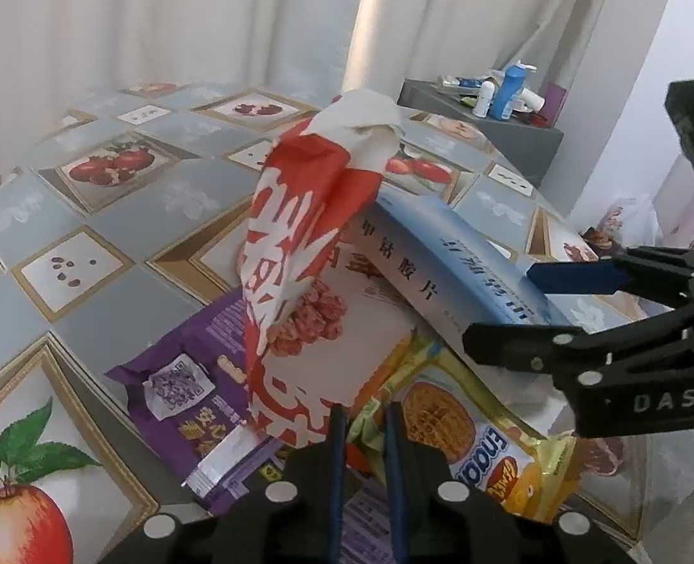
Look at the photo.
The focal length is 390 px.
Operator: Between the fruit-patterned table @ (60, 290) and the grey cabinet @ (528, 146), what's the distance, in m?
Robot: The distance is about 1.219m.
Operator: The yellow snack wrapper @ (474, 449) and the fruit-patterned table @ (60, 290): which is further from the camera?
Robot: The fruit-patterned table is deeper.
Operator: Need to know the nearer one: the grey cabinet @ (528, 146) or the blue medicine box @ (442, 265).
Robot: Going with the blue medicine box.
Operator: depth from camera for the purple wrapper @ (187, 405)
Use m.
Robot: Its depth is about 0.148m.
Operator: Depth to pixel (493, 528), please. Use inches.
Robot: It's 2.3in away.
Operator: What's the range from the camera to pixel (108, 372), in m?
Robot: About 0.140m.
